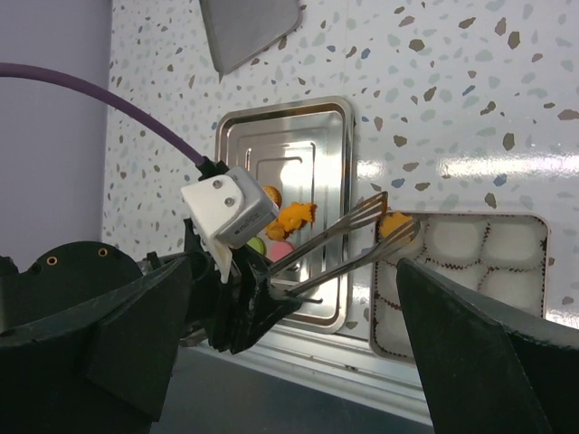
After a 20 centimeters push forward along its pointing axis, is the end effector still shy of the pink cookie?
Answer: Yes
In the left-right direction, how far is the pink cookie from the fingers in cm? Positive means left.
Answer: +2.4
